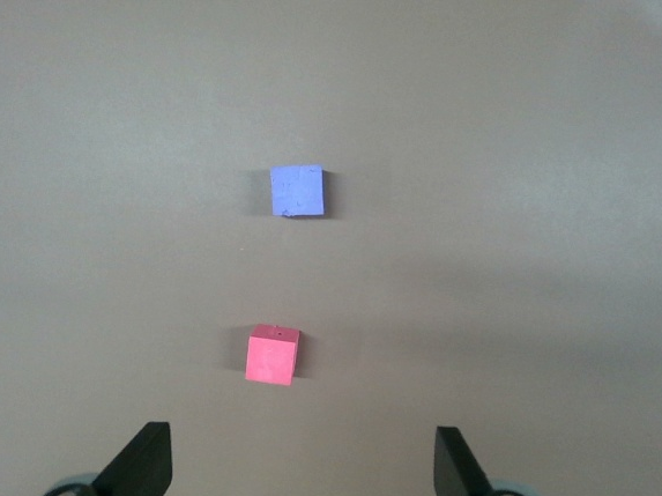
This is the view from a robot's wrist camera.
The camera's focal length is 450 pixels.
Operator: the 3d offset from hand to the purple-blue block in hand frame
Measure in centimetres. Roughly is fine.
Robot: 3 left, 15 up, 39 forward
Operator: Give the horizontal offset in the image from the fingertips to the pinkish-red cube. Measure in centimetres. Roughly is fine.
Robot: 7 left
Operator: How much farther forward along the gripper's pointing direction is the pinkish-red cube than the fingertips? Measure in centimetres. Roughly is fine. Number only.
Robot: 41
